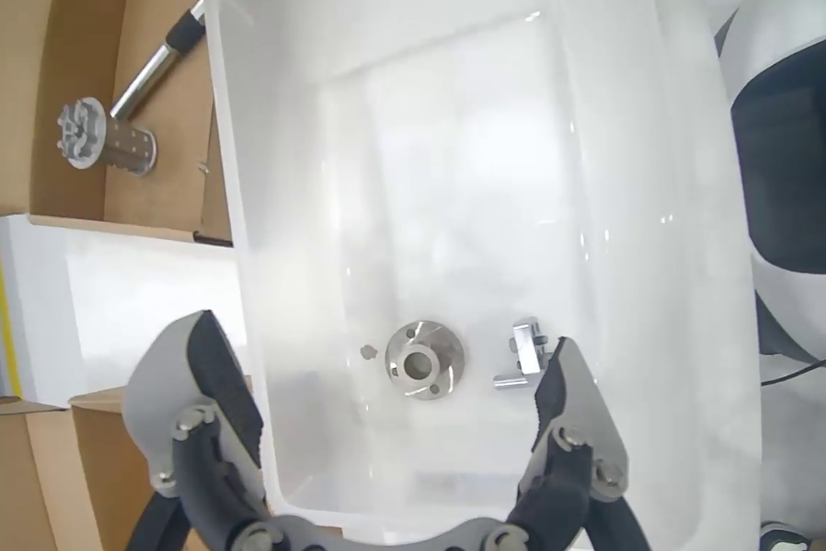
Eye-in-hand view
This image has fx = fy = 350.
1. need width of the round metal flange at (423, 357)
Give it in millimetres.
54 mm
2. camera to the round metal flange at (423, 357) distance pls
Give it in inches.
9.0 in
